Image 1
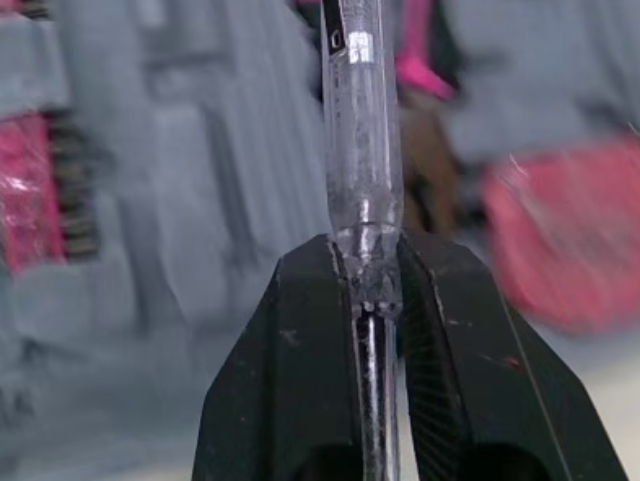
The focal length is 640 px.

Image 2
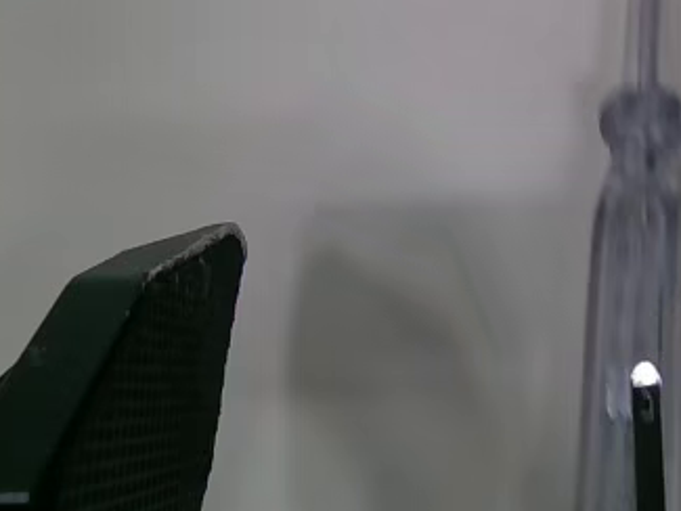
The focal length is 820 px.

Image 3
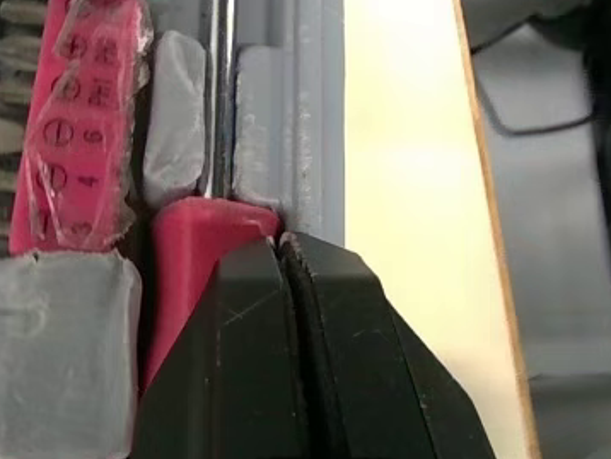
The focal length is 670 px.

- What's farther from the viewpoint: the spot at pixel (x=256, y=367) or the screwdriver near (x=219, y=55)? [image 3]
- the screwdriver near (x=219, y=55)
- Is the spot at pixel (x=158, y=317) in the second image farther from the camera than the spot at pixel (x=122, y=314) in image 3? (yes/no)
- no
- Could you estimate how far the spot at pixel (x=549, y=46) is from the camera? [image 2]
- ~12.6 centimeters
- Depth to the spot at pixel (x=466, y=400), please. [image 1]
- ~6.1 centimeters
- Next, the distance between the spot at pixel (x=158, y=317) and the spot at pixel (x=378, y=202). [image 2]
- ~5.3 centimeters
